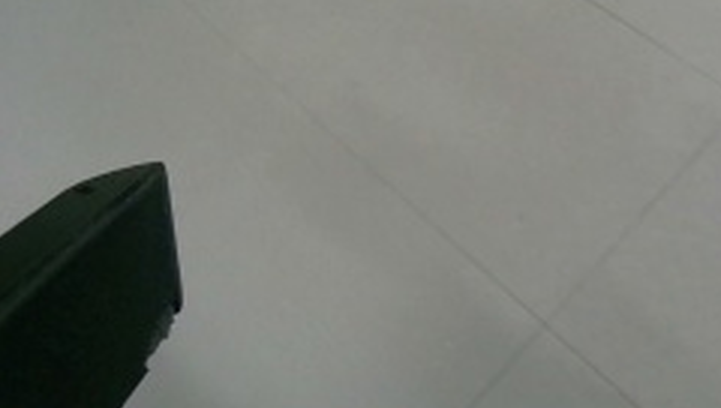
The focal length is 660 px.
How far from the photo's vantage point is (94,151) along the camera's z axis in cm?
22.2

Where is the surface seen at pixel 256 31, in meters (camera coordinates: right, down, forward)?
(-0.035, -0.060, 0.228)

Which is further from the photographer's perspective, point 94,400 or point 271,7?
point 271,7

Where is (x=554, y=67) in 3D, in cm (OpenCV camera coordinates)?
(6.2, -4.4, 20.1)

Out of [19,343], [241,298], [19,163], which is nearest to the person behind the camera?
[19,343]

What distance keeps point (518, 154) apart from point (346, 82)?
6.1 centimetres

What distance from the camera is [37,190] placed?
0.221 meters

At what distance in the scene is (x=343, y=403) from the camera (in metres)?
0.177

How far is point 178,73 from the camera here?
8.97 inches

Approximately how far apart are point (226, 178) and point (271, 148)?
0.017 meters

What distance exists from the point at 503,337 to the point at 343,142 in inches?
3.01

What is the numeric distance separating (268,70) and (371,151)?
0.157 feet

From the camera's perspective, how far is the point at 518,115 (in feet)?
0.646

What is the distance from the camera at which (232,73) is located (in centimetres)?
22.4

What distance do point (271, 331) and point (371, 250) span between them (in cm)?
3.5

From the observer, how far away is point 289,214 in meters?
0.200

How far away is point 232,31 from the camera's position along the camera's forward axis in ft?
0.755

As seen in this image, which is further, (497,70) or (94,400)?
(497,70)

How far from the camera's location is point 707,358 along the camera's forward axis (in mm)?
162

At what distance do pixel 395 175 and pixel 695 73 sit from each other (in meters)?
0.099

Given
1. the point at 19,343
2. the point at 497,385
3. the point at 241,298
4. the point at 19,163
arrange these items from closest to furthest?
the point at 19,343 → the point at 497,385 → the point at 241,298 → the point at 19,163

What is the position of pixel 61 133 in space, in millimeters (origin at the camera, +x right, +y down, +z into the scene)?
(-98, -24, 228)
